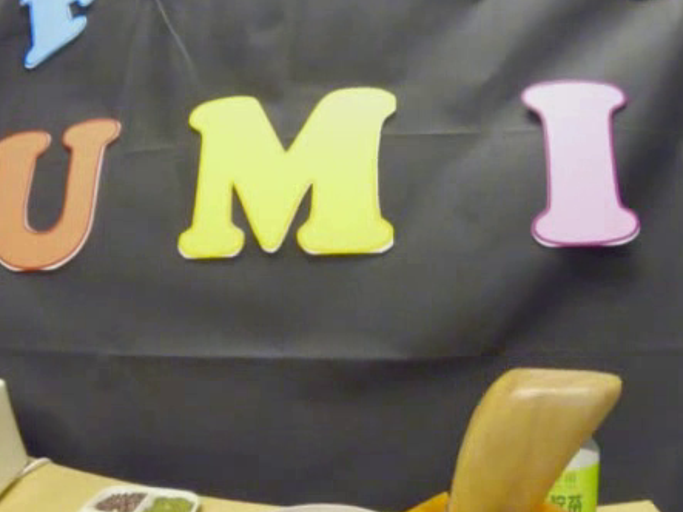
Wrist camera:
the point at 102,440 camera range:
30.5 inches
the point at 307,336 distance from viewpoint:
29.9 inches
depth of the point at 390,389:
28.4 inches
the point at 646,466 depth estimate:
23.2 inches
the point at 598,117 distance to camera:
27.1 inches
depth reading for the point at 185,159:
31.9 inches
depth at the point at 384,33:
31.3 inches
